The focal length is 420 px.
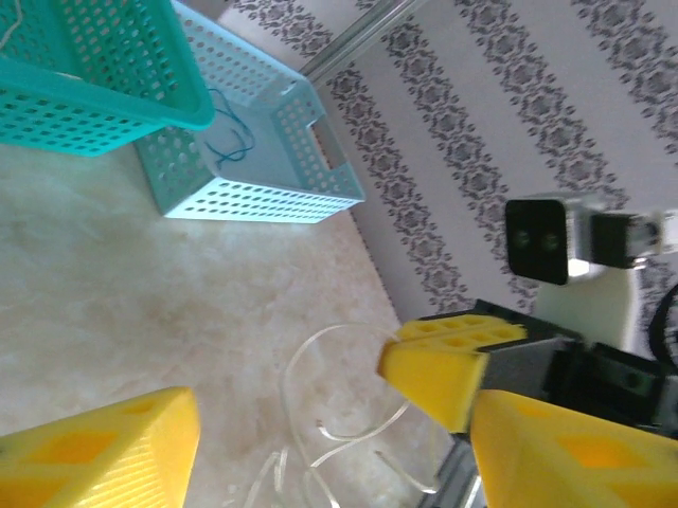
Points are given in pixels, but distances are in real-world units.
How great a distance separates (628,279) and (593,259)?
18 millimetres

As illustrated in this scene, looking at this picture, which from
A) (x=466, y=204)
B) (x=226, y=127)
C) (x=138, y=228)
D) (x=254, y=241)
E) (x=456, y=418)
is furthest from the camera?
(x=466, y=204)

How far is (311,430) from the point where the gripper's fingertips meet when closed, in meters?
0.344

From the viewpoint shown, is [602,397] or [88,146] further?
[88,146]

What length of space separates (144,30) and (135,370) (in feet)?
0.892

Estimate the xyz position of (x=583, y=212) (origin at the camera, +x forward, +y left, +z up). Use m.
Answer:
(0.181, -0.110, 0.020)

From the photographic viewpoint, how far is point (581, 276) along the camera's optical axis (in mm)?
186

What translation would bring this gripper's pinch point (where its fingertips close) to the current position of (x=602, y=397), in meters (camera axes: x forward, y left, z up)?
(0.080, -0.113, -0.025)

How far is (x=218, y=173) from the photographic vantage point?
0.332m

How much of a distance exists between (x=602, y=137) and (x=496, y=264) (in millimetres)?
241

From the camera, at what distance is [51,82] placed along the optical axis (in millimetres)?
214

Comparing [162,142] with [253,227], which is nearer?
[162,142]

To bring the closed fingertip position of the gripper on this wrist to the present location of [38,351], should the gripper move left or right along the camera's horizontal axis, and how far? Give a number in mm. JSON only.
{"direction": "left", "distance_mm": 178}

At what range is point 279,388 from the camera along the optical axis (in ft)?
1.308

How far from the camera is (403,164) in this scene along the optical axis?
765 millimetres

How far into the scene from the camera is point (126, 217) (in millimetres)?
345

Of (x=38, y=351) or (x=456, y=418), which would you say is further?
(x=38, y=351)

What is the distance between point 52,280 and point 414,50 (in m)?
0.697

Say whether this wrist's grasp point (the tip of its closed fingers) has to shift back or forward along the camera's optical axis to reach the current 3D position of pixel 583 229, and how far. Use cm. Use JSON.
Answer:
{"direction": "forward", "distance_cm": 8.9}

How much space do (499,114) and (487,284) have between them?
27.9 centimetres

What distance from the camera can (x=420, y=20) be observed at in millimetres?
738

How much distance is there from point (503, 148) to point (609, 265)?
55.2cm

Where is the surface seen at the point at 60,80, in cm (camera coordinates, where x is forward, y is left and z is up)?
(21.8, 14.4, 9.4)

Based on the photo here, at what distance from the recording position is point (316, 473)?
15.24 inches

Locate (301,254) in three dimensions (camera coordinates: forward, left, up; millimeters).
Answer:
(540, 39, 4)

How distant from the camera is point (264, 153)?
571mm

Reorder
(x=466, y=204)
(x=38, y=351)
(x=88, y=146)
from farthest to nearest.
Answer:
(x=466, y=204), (x=88, y=146), (x=38, y=351)
